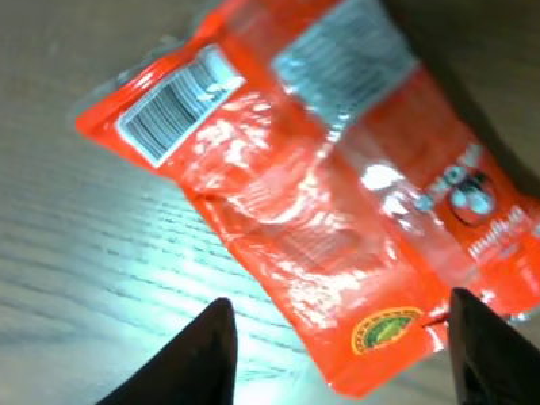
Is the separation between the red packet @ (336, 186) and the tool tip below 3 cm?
No.

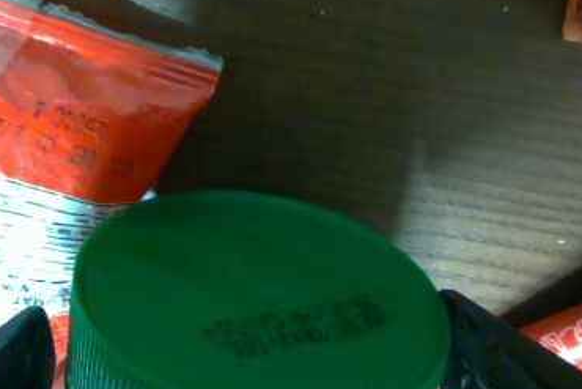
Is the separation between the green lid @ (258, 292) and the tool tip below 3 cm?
Yes.

